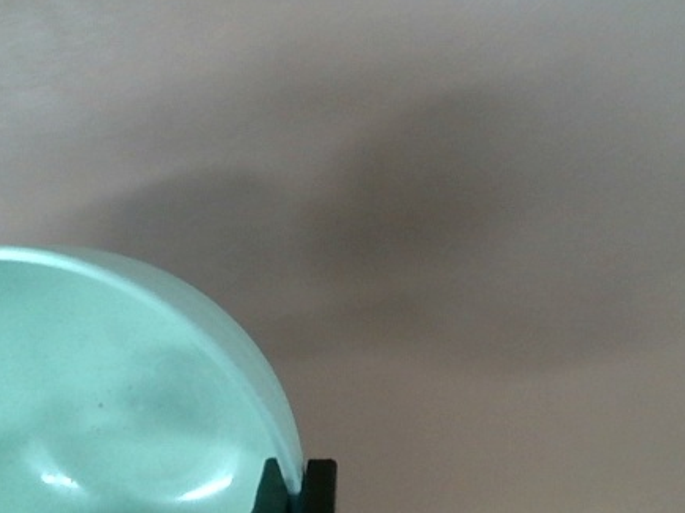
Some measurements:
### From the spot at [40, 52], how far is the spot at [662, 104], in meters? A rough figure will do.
The spot at [662, 104] lies at a distance from the spot at [40, 52] of about 0.26 m.

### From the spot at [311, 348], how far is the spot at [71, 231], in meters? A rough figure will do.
The spot at [71, 231] lies at a distance from the spot at [311, 348] of about 0.13 m.

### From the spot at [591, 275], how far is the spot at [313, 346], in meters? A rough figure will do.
The spot at [313, 346] lies at a distance from the spot at [591, 275] of about 0.14 m.

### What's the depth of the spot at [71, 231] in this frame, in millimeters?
Seen from the camera, the spot at [71, 231] lies at a depth of 307 mm.

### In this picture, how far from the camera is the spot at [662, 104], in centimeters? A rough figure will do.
The depth of the spot at [662, 104] is 24 cm.

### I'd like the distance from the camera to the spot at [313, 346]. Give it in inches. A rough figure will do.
Relative to the camera, the spot at [313, 346] sits at a depth of 12 in.

